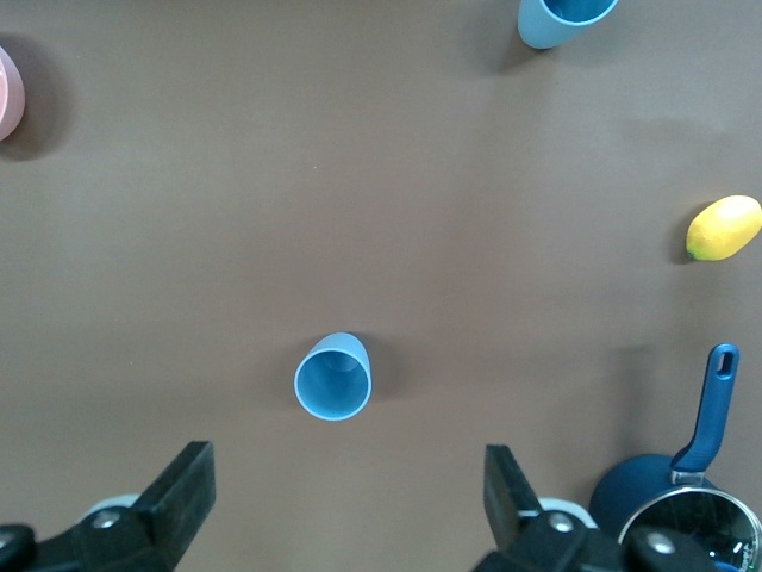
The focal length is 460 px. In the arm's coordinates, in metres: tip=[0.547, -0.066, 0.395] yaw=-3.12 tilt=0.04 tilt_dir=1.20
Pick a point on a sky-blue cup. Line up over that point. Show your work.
Sky-blue cup: at (331, 380)
Going straight down, the gripper lands at: (376, 288)
Error right in the picture ≈ -0.054 m
Error up in the picture ≈ -0.105 m
Picture right, in the arm's axes = (cos(yaw), sin(yaw)) = (cos(-3.12), sin(-3.12)) = (-1.000, -0.022)
Picture up, in the arm's axes = (-sin(yaw), cos(yaw)) = (0.022, -1.000)
Move = error right × picture right + error up × picture up = -0.054 × (-1.000, -0.022) + (-0.105) × (0.022, -1.000) = (0.052, 0.106) m
Target = tip + move = (0.547, -0.066) + (0.052, 0.106) = (0.599, 0.040) m
Distance to move = √(0.052² + 0.106²) = 0.118 m
Lined up before the move (within 0.02 m)? 0.118 ≥ 0.02, so no
